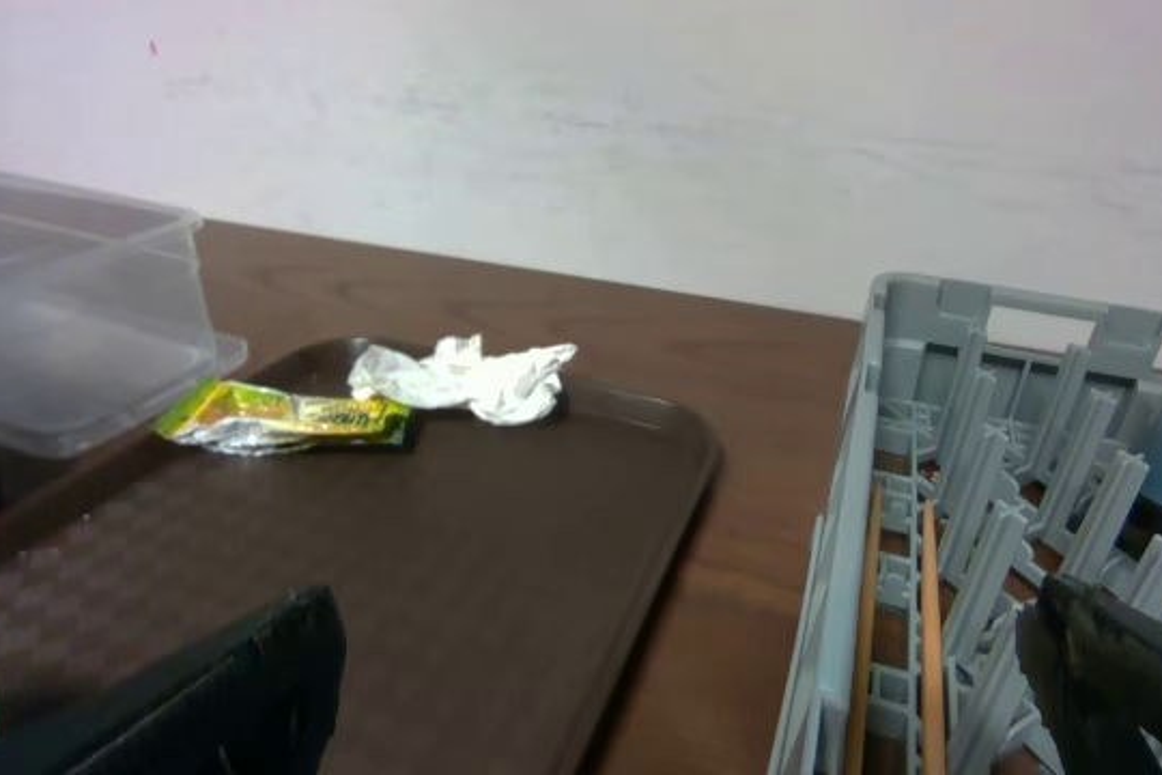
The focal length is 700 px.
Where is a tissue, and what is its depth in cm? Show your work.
Pixel: (508, 386)
Opposite edges: (352, 368), (560, 387)
Apparent size = √((560 − 352)² + (387 − 368)²) = 209 px
Actual size ≈ 12.2 cm
Depth = focal length × actual size / apparent size = 700 × 12.2 / 209 = 40.9 cm
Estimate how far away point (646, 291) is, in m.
0.63
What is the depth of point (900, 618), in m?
0.31
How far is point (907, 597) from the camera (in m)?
0.31
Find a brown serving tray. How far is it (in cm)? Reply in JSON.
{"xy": [489, 541], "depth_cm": 34.5}
